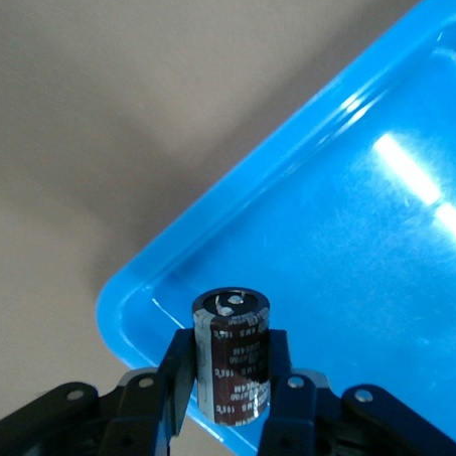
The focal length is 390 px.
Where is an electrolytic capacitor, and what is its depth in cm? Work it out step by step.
Position in the image: (230, 326)
Edge pixels: (230, 288), (232, 426)
Size in pixels = sqrt((232 - 230)**2 + (426 - 288)**2) = 138 px
Physical size ~ 5.2 cm
Distance = focal length * physical size / size in pixels = 390 * 5.2 / 138 = 14.7 cm
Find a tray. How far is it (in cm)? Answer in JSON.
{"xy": [412, 223], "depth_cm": 22.0}
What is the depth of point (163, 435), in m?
0.095
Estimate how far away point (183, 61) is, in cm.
19.6
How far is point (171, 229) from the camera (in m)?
0.190
